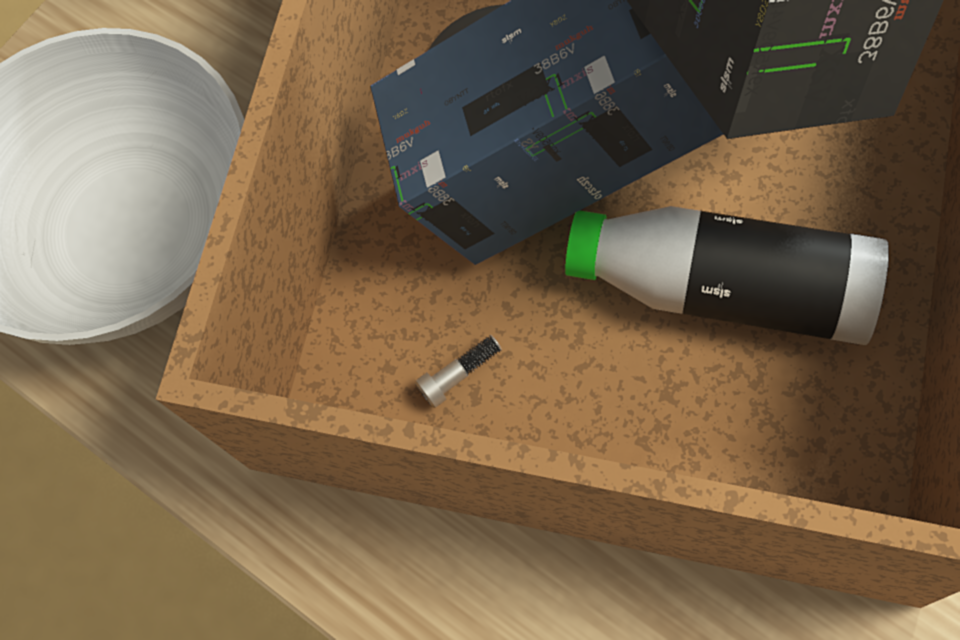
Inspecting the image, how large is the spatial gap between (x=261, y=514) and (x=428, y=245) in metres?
0.15

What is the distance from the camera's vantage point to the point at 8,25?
5.630ft

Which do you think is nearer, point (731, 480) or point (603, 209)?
point (731, 480)

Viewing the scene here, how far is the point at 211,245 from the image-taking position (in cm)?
45.2

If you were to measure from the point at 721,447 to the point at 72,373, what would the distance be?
309mm

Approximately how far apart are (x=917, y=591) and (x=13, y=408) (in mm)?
1305

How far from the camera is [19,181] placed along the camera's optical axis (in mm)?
591

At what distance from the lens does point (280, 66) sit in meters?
0.48

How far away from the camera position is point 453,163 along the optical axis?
489mm

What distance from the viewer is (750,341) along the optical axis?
1.766 ft

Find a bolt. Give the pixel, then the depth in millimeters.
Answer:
(456, 371), 535 millimeters

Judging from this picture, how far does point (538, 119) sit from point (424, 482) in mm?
153

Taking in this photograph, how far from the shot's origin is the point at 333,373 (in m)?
0.55

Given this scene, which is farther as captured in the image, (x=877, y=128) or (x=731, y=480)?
(x=877, y=128)

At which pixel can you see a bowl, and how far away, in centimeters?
(107,181), 60.1 centimeters

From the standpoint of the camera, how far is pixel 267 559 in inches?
20.92

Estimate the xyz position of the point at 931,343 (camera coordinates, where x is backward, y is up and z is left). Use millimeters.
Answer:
(-519, -10, -198)

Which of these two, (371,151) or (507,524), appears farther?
(371,151)

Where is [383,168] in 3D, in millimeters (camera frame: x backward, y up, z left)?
(-588, 75, 48)
